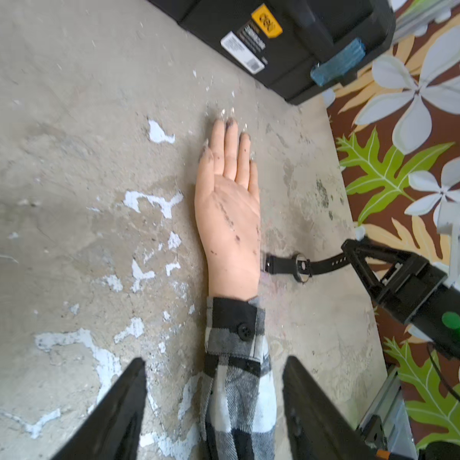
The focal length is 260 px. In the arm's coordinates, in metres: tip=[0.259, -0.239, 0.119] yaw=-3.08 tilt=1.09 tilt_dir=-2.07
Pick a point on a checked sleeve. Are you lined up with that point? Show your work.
Checked sleeve: at (237, 378)
Where the gripper would land if lowered vertically: (96, 356)
Offset right in the picture ≈ 0.086 m
Offset up in the picture ≈ -0.015 m
Picture right, in the arm's axes = (cos(yaw), sin(yaw)) = (cos(-3.08), sin(-3.08)) = (-0.998, -0.062)
Picture up, in the arm's axes = (-sin(yaw), cos(yaw)) = (0.062, -0.998)
Move = offset right · picture right + offset up · picture up = 0.086 · (-0.998, -0.062) + (-0.015) · (0.062, -0.998) = (-0.087, 0.010) m
New position = tip + move = (0.259, -0.239) + (-0.087, 0.010) = (0.172, -0.229) m
Distance to move = √((-0.087)² + 0.010²) = 0.088 m
Lined up (within 0.02 m)? 0.088 ≥ 0.02, so no
